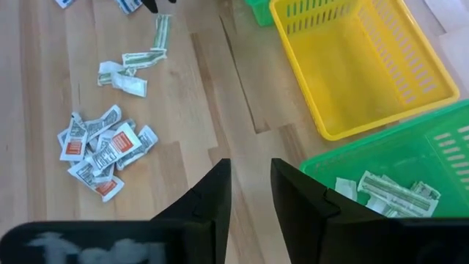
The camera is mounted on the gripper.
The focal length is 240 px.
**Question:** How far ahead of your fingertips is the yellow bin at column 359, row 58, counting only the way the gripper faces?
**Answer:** About 181 millimetres.

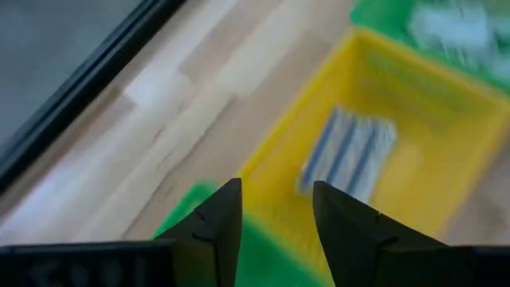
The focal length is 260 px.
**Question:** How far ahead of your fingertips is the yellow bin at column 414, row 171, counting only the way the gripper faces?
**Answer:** About 86 millimetres.

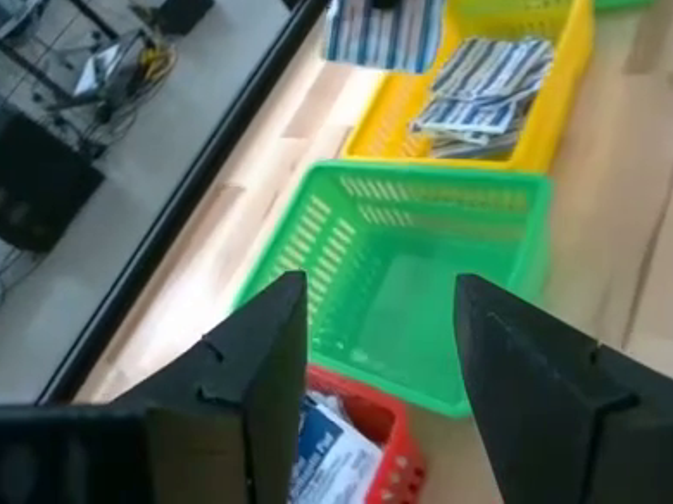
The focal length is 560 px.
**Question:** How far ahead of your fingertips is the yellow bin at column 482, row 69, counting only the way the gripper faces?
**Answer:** About 271 millimetres.

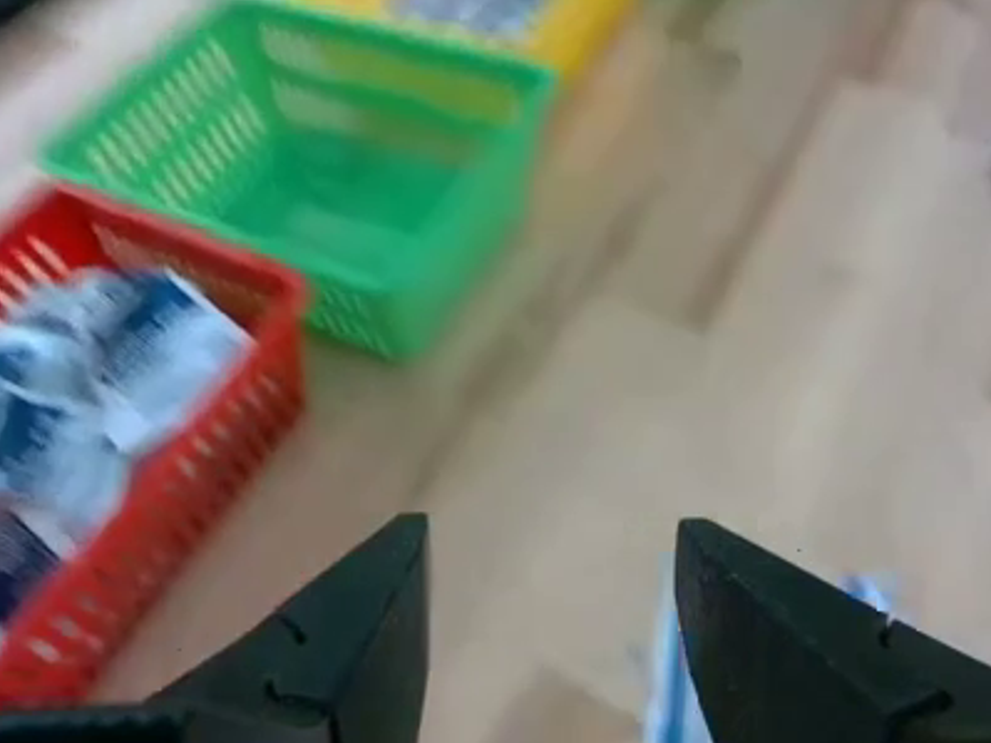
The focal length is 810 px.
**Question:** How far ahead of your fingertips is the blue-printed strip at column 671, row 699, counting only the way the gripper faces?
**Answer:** About 78 millimetres.

